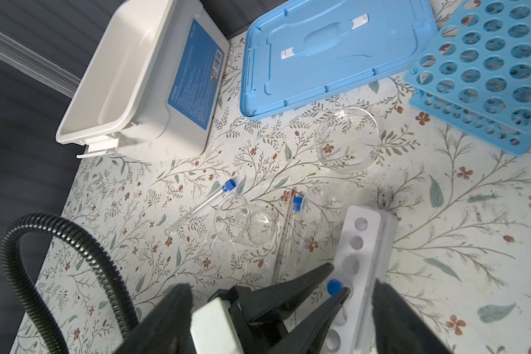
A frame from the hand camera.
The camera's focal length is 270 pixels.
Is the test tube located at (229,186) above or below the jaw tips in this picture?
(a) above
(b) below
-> a
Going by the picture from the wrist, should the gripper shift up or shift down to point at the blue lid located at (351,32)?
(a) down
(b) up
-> b
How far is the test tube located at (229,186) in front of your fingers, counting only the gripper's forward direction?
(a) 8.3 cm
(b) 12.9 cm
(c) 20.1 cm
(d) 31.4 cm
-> d
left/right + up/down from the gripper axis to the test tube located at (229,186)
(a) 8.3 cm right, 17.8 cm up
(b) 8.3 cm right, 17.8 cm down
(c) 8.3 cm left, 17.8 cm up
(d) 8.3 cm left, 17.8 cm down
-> d
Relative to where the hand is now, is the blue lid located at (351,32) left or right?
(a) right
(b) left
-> a
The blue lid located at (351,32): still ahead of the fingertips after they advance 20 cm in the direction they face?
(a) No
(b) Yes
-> b
